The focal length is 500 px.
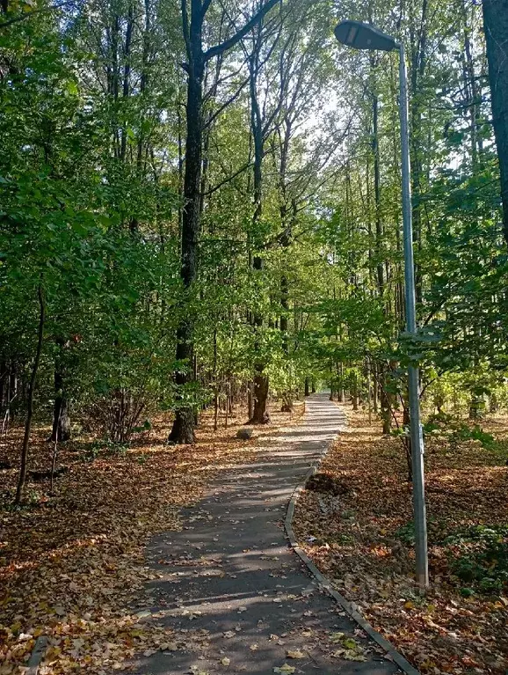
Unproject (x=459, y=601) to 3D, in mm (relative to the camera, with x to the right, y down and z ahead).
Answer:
(2188, 2811, 5367)

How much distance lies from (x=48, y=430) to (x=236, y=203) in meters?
10.6

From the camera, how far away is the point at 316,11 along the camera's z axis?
17172 millimetres

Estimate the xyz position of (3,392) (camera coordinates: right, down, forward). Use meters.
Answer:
(-10.59, 2.35, 21.33)

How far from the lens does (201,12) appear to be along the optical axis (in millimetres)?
13547

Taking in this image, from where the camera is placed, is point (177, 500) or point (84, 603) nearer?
point (84, 603)

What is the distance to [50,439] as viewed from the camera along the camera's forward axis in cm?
1564

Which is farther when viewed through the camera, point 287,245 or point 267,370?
point 287,245

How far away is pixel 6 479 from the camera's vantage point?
10.7 m

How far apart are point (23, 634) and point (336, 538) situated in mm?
4434

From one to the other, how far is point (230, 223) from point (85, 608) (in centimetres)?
1517

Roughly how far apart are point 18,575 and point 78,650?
1.98 metres

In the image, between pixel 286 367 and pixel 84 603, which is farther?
pixel 286 367

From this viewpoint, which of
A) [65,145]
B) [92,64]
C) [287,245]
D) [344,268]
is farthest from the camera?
[287,245]

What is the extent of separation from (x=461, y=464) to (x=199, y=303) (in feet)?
27.2

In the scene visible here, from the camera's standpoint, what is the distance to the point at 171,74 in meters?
17.8

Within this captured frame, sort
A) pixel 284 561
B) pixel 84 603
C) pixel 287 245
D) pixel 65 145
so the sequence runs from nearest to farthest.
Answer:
pixel 84 603
pixel 284 561
pixel 65 145
pixel 287 245

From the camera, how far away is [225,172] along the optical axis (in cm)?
2136

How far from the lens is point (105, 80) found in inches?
728

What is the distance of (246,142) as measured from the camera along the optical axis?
79.1 feet

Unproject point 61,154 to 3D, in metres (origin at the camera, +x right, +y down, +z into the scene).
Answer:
(-2.97, -2.81, 7.75)

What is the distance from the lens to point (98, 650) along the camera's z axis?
3.94 m

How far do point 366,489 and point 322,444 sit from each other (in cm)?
549
